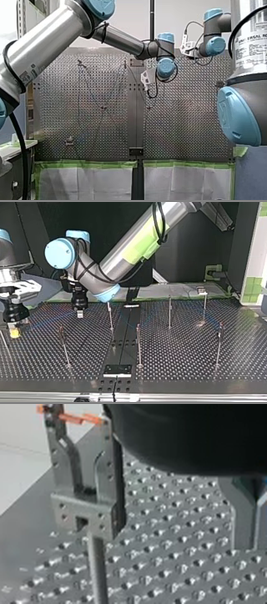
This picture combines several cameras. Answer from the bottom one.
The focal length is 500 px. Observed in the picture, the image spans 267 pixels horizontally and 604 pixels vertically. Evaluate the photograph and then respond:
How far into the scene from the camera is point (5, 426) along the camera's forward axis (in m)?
1.68

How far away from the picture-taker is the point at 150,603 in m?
0.34

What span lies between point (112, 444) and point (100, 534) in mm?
47

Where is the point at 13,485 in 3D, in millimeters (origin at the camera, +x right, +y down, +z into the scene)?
(-353, -56, 1577)

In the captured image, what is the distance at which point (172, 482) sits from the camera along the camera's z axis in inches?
17.79

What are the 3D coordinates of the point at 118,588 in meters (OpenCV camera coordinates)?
(-0.010, 0.059, 0.354)

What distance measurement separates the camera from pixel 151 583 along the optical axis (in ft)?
1.17

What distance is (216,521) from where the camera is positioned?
407 millimetres

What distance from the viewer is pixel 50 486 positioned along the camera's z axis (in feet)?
1.47

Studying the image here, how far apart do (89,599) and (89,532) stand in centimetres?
11.3

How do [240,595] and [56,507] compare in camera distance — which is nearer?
[56,507]

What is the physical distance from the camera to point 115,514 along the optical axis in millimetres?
234

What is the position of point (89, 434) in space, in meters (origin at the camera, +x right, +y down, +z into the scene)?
(-0.044, -0.070, 0.517)

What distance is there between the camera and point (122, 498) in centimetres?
23.4

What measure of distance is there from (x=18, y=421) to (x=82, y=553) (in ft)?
4.37

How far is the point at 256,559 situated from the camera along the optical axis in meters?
0.37

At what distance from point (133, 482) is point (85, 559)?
10.2 cm

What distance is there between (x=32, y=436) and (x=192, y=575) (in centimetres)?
137.5
